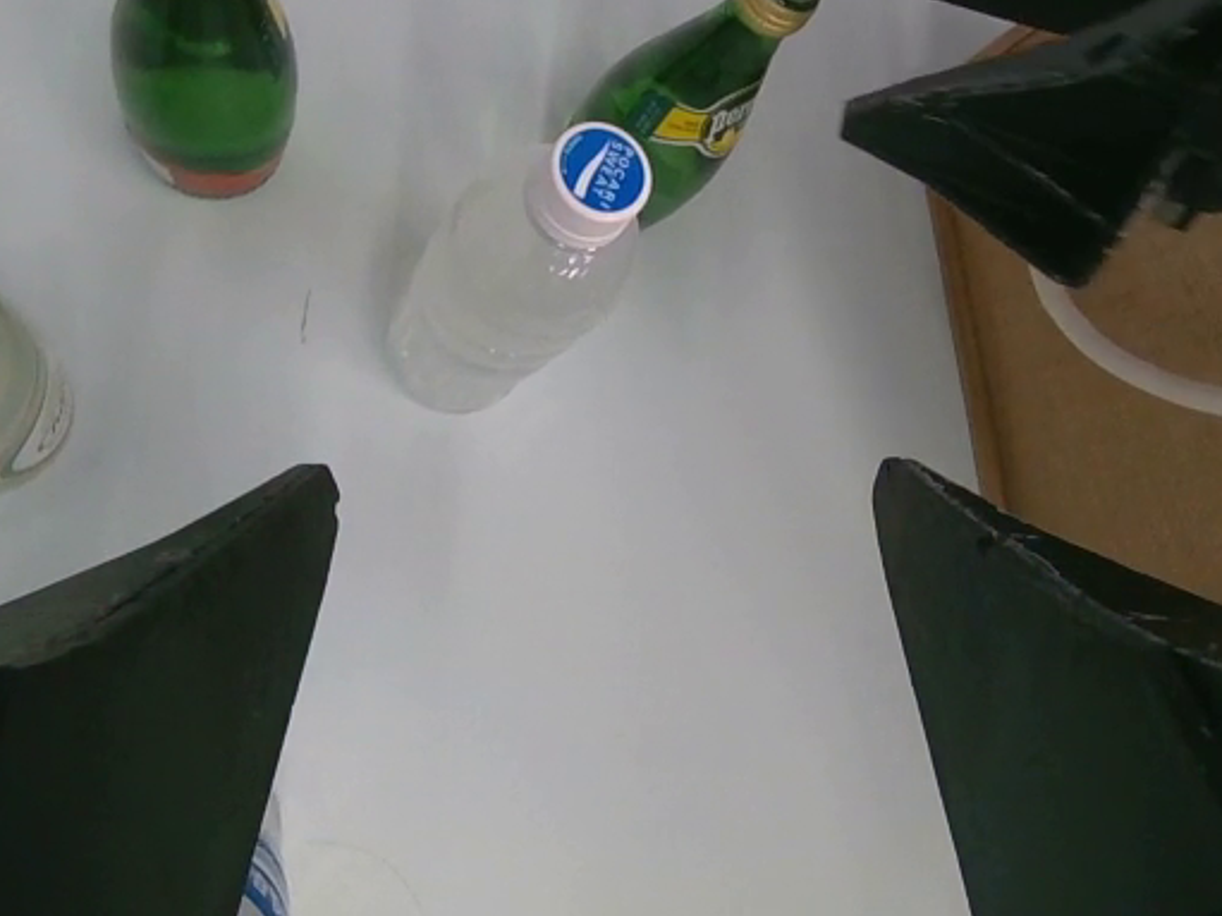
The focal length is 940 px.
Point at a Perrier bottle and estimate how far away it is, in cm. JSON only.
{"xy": [204, 60], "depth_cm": 31.7}
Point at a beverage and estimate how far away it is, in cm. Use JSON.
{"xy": [522, 271], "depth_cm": 28.3}
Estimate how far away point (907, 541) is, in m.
0.134
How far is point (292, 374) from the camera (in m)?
0.411
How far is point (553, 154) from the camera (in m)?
0.251
